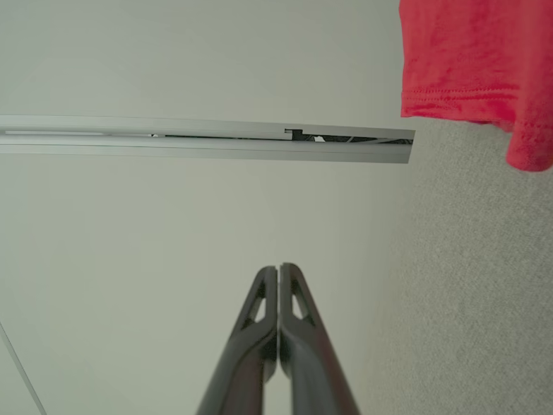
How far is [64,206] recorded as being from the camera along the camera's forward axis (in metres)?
0.759

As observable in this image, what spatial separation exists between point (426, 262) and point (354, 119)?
0.423 meters

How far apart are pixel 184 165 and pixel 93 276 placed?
1.246ft

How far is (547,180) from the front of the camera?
176 mm

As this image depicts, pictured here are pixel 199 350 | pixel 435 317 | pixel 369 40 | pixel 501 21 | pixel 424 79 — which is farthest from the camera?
pixel 199 350

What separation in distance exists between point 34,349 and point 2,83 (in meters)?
0.713

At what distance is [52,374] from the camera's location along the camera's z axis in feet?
3.200

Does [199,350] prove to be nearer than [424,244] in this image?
No

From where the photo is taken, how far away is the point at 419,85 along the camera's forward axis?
0.729 feet

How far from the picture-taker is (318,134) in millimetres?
692

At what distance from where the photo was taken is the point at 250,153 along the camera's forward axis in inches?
27.80

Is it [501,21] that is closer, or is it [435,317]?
[501,21]

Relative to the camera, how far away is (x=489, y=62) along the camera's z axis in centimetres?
17.5

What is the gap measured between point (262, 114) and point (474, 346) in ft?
1.817

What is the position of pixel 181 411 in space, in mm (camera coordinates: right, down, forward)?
(-300, 640, 1029)

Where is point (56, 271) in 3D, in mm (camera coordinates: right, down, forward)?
(-540, 155, 830)

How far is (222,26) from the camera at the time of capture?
2.031ft

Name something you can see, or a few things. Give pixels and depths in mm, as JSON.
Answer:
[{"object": "garment", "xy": [501, 47], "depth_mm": 167}]
